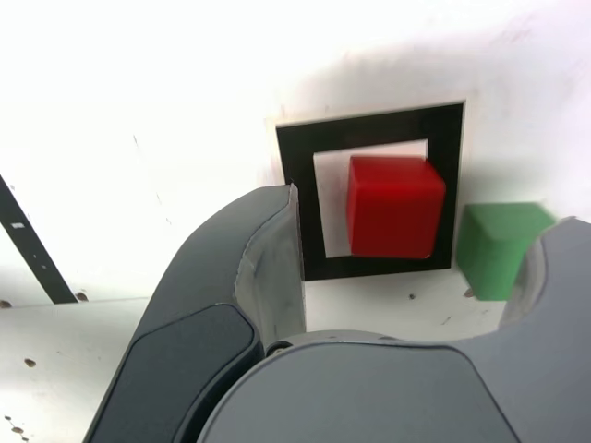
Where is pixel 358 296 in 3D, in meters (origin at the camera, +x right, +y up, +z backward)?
(0.046, -0.052, -0.249)

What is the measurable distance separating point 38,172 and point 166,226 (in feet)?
0.266

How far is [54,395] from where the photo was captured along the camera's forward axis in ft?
1.078

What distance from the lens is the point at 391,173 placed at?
177 millimetres

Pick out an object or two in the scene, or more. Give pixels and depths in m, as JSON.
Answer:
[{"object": "red cube", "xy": [392, 206], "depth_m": 0.169}, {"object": "green cube", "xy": [499, 244], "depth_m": 0.177}]

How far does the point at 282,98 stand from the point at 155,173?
87 millimetres

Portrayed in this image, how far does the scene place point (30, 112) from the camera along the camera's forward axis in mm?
196

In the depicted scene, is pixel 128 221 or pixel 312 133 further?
pixel 128 221

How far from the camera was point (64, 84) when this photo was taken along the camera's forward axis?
18.8cm

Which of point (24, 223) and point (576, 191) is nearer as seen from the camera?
point (576, 191)

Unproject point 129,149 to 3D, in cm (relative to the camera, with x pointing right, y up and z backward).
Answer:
(-9.2, 4.1, -20.3)

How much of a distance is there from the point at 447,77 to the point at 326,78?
0.059 m

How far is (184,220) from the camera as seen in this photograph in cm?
22.5

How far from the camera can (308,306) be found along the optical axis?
0.837ft

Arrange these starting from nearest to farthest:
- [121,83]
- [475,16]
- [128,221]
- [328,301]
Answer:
[475,16]
[121,83]
[128,221]
[328,301]

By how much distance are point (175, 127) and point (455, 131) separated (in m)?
0.150

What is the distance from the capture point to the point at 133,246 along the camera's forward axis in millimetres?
238

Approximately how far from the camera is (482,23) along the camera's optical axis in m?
0.164
